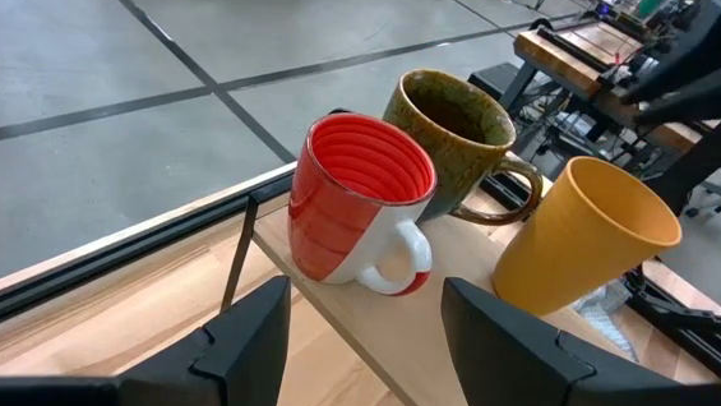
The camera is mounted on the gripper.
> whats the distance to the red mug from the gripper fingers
approx. 12.7 centimeters
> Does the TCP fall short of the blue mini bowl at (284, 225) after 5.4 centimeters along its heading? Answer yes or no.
I can't find the blue mini bowl in this picture.
